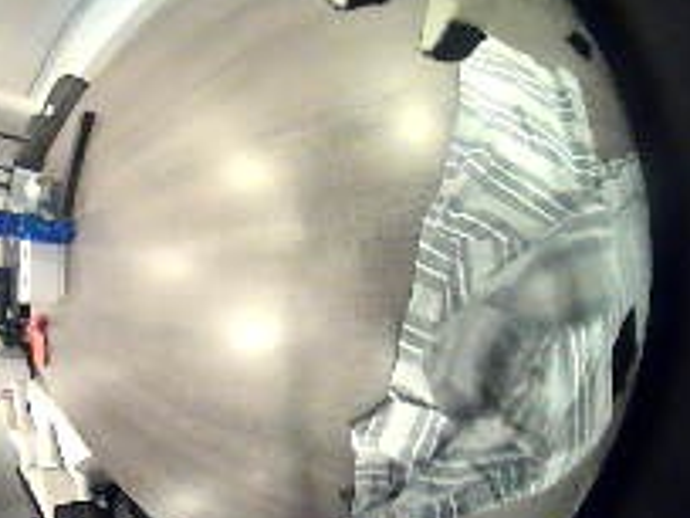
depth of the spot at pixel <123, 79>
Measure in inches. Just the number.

13.9

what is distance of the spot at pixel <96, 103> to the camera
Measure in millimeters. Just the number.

383

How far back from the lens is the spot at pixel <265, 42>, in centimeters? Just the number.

27.4

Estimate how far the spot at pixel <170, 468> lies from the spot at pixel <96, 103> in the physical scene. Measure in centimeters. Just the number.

88.8

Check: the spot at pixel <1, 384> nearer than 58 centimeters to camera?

no

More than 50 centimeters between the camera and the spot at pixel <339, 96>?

no

